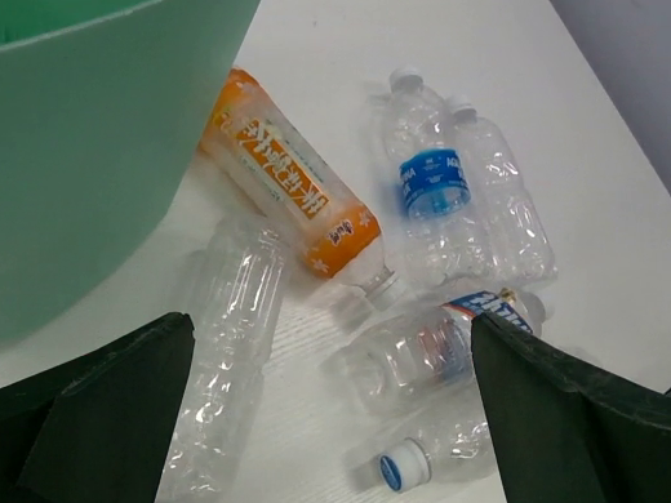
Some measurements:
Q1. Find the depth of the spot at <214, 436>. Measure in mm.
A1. ~293 mm

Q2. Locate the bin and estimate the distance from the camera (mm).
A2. <63, 163>, 165 mm

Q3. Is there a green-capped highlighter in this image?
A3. No

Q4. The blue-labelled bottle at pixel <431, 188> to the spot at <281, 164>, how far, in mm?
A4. ~141 mm

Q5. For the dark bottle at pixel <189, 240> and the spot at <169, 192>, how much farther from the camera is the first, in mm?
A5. I can't tell, because I don't see any dark bottle.

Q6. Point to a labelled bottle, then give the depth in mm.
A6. <431, 346>, 364 mm

